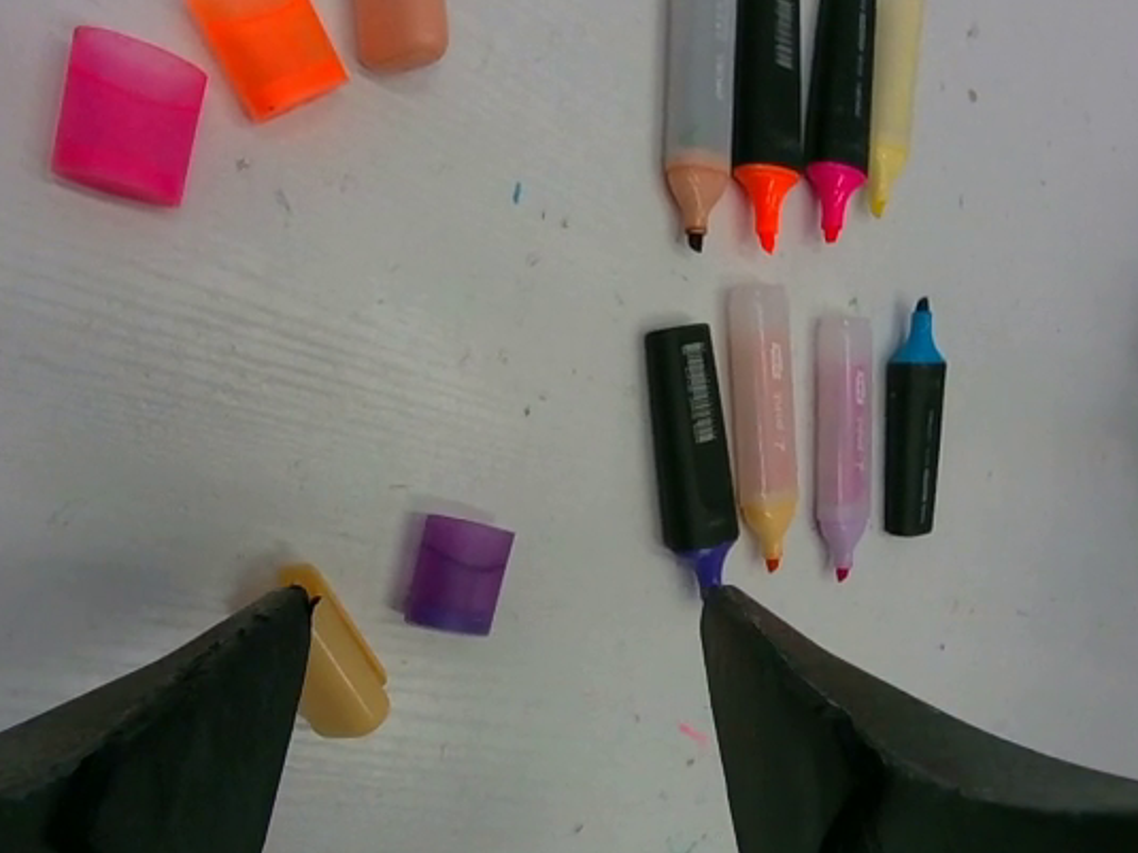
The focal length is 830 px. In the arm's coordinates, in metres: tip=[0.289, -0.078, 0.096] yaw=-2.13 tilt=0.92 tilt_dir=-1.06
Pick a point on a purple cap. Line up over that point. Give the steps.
Purple cap: pixel (458, 571)
Where the gripper would land: (351, 529)
Offset right in the picture: about 0.025 m
Offset up in the picture: about -0.012 m
Picture right, in the arm's axes = (cos(yaw), sin(yaw)) = (cos(-2.13), sin(-2.13)) = (-0.531, -0.848)
Picture up, in the arm's axes = (-sin(yaw), cos(yaw)) = (0.848, -0.531)
Move = offset right * picture right + offset up * picture up = 0.025 * (-0.531, -0.848) + (-0.012) * (0.848, -0.531) = (-0.023, -0.015) m
New position = tip + move = (0.289, -0.078) + (-0.023, -0.015) = (0.266, -0.093) m
Distance to move = sqrt((-0.023)^2 + (-0.015)^2) = 0.027 m
Lined up before the move (within 0.02 m)? 0.027 >= 0.02, so no
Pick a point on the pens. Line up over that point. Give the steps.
Pens: pixel (766, 69)
Where the gripper would land: (351, 529)
Offset right in the picture: about 0.140 m
Offset up in the picture: about 0.146 m
Picture right, in the arm's axes = (cos(yaw), sin(yaw)) = (cos(-2.13), sin(-2.13)) = (-0.531, -0.848)
Picture up, in the arm's axes = (-sin(yaw), cos(yaw)) = (0.848, -0.531)
Move = offset right * picture right + offset up * picture up = 0.140 * (-0.531, -0.848) + 0.146 * (0.848, -0.531) = (0.049, -0.196) m
New position = tip + move = (0.289, -0.078) + (0.049, -0.196) = (0.338, -0.274) m
Distance to move = sqrt(0.049^2 + (-0.196)^2) = 0.202 m
Lined up before the move (within 0.02 m)? 0.202 >= 0.02, so no
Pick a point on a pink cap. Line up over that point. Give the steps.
Pink cap: pixel (130, 115)
Where the gripper would land: (351, 529)
Offset right in the picture: about -0.052 m
Offset up in the picture: about 0.095 m
Picture right, in the arm's axes = (cos(yaw), sin(yaw)) = (cos(-2.13), sin(-2.13)) = (-0.531, -0.848)
Picture up, in the arm's axes = (-sin(yaw), cos(yaw)) = (0.848, -0.531)
Move = offset right * picture right + offset up * picture up = -0.052 * (-0.531, -0.848) + 0.095 * (0.848, -0.531) = (0.108, -0.006) m
New position = tip + move = (0.289, -0.078) + (0.108, -0.006) = (0.397, -0.084) m
Distance to move = sqrt(0.108^2 + (-0.006)^2) = 0.108 m
Lined up before the move (within 0.02 m)? 0.108 >= 0.02, so no
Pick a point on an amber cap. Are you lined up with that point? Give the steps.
Amber cap: pixel (341, 677)
Where the gripper would land: (351, 529)
Offset right in the picture: about -0.010 m
Offset up in the picture: about -0.033 m
Picture right, in the arm's axes = (cos(yaw), sin(yaw)) = (cos(-2.13), sin(-2.13)) = (-0.531, -0.848)
Picture up, in the arm's axes = (-sin(yaw), cos(yaw)) = (0.848, -0.531)
Move = offset right * picture right + offset up * picture up = -0.010 * (-0.531, -0.848) + (-0.033) * (0.848, -0.531) = (-0.023, 0.026) m
New position = tip + move = (0.289, -0.078) + (-0.023, 0.026) = (0.266, -0.052) m
Distance to move = sqrt((-0.023)^2 + 0.026^2) = 0.035 m
Lined up (within 0.02 m)? 0.035 >= 0.02, so no
